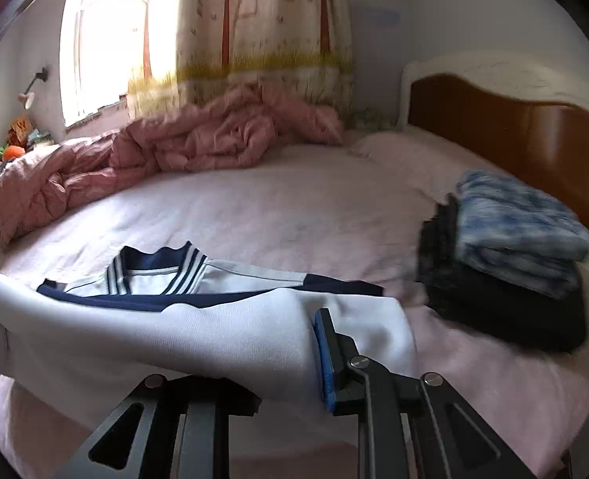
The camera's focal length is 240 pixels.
The picture puts the pink bed sheet near 275,208 at a depth of 18 inches.
The actual distance between the crumpled pink quilt near 176,145 and the point at 396,93 is close to 46 inches.
Of the crumpled pink quilt near 176,145 and the point at 279,342, the shallower in depth is the point at 279,342.
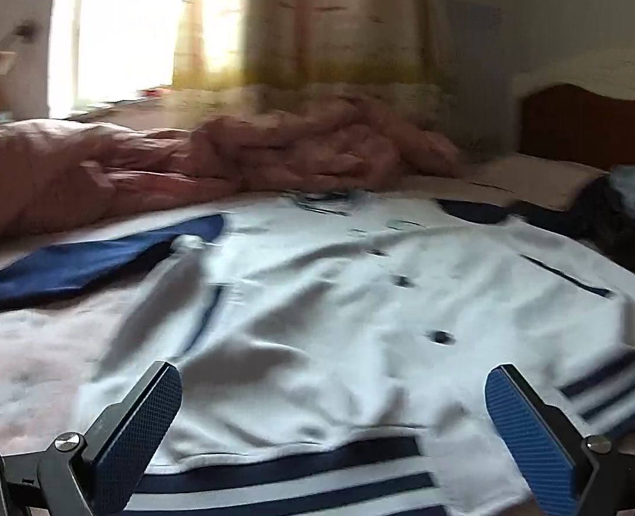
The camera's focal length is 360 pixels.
The picture puts the white baseball jacket near 332,315 at a depth of 12 inches.
The actual distance between the point at 285,138 and the white baseball jacket near 332,315 is close to 29 inches.
Of the point at 357,342 and the point at 310,21, the shallower in depth is the point at 357,342.
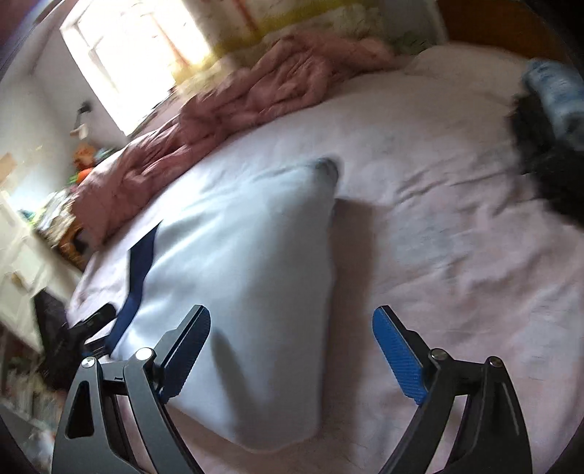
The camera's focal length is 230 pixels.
The picture puts the pink bed sheet near 438,219 at a depth of 7 inches.
The actual distance between the pink bed sheet near 438,219 and the point at 346,282 is close to 4 inches.
Of the point at 338,213 and the point at 346,282, the shallower in depth is the point at 346,282.
